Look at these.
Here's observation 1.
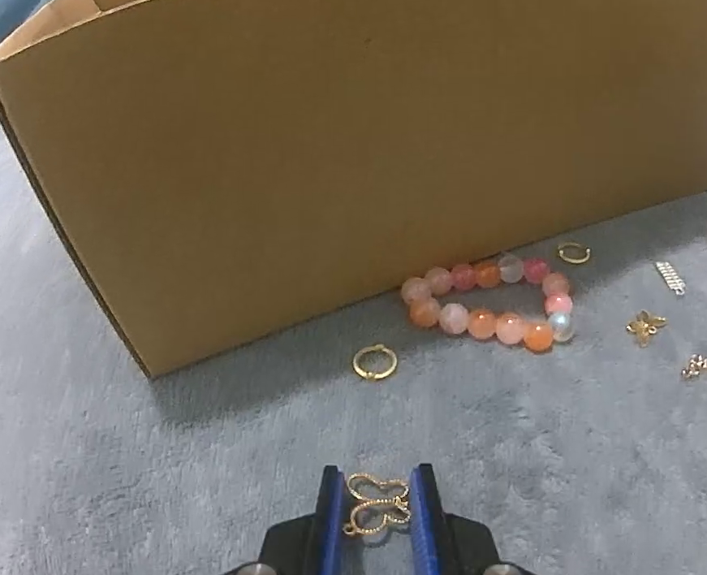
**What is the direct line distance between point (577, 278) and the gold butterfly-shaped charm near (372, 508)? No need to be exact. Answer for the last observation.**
Roughly 4 inches.

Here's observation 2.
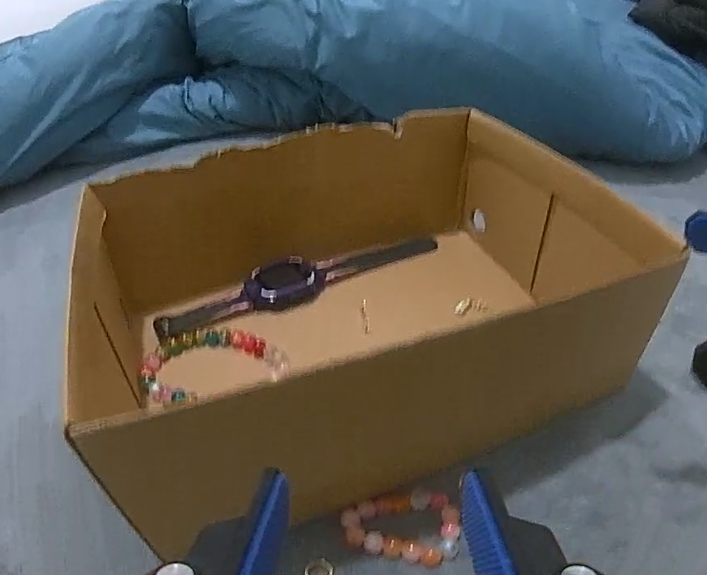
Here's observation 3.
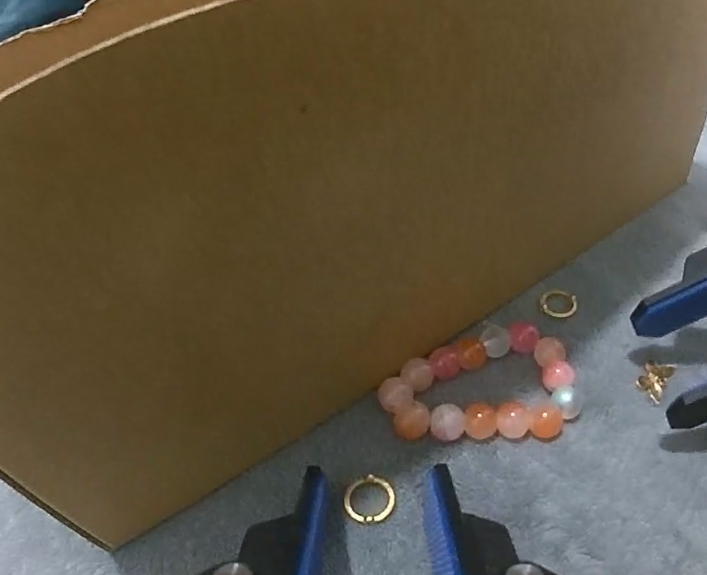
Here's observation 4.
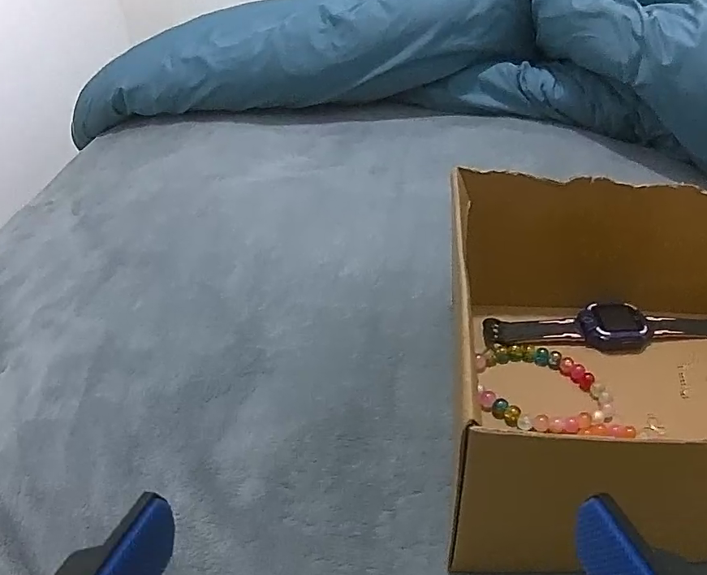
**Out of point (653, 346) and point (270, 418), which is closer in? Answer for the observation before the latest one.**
Point (270, 418).

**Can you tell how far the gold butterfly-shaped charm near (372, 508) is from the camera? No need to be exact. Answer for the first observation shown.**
Roughly 5 inches.

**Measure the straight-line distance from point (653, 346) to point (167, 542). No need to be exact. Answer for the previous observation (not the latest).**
Roughly 6 inches.

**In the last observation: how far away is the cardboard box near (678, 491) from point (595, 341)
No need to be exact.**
Roughly 7 inches.

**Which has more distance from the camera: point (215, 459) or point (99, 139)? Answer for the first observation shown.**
Point (215, 459).

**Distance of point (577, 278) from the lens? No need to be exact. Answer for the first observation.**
Roughly 7 inches.

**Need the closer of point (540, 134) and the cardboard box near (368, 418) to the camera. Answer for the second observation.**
The cardboard box near (368, 418).

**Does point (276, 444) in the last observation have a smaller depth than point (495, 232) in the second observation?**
Yes.

